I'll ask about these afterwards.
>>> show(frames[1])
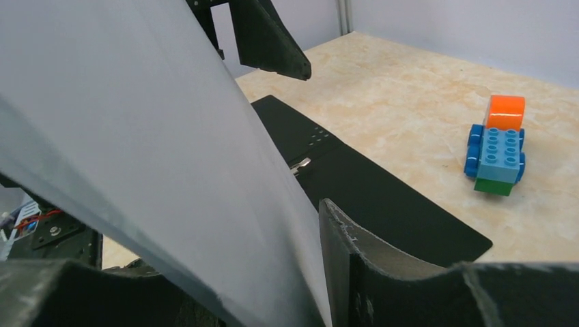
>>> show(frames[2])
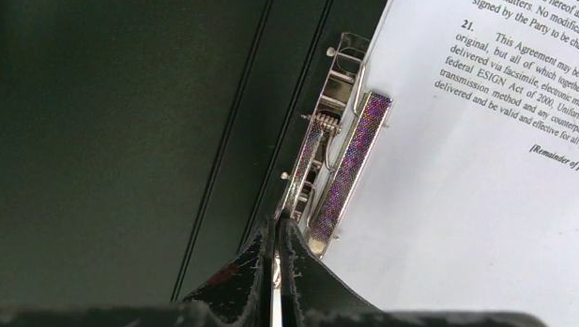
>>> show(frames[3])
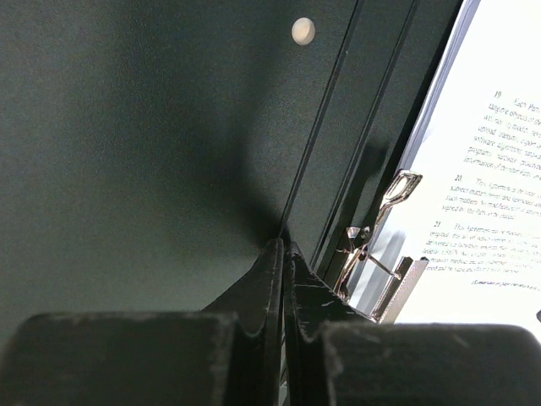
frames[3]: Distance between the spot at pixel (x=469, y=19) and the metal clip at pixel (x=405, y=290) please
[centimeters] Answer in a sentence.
From the spot at pixel (x=469, y=19) to the metal clip at pixel (x=405, y=290) it is 10.2 cm.

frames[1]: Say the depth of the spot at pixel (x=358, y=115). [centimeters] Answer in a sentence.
The spot at pixel (x=358, y=115) is at a depth of 50.7 cm.

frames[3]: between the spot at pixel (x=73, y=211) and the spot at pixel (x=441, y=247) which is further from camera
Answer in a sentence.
For the spot at pixel (x=73, y=211) versus the spot at pixel (x=441, y=247), the deeper object is the spot at pixel (x=441, y=247).

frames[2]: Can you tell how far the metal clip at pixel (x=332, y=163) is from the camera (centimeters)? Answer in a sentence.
The camera is separated from the metal clip at pixel (x=332, y=163) by 15.7 cm.

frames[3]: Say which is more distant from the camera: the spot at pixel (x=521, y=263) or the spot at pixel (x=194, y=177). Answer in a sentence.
Between the spot at pixel (x=521, y=263) and the spot at pixel (x=194, y=177), the greater distance from the camera belongs to the spot at pixel (x=521, y=263).

